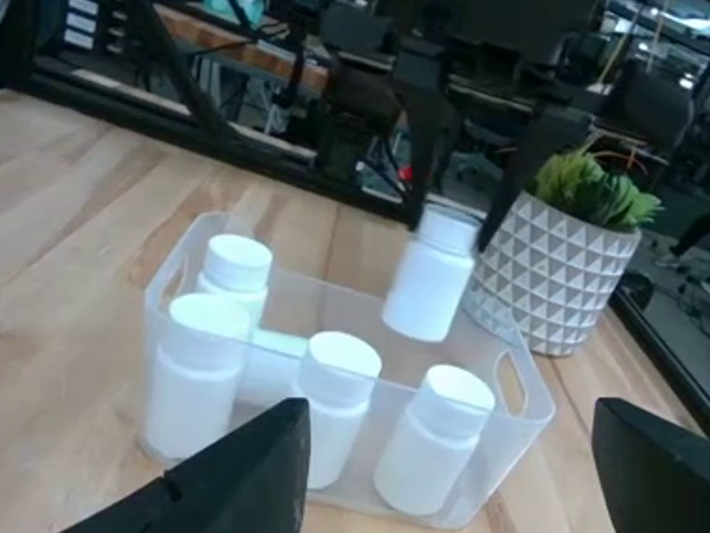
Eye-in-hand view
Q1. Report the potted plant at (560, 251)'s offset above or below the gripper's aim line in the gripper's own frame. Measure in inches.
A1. down 2.5 in

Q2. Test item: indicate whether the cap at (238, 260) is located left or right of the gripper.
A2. left

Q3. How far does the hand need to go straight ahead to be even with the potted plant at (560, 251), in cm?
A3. 40.2 cm

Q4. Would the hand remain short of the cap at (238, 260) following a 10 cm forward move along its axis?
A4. yes

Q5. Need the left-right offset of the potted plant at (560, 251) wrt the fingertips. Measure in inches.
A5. right 4.5 in

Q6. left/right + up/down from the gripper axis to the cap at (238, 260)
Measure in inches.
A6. left 4.0 in, down 1.0 in

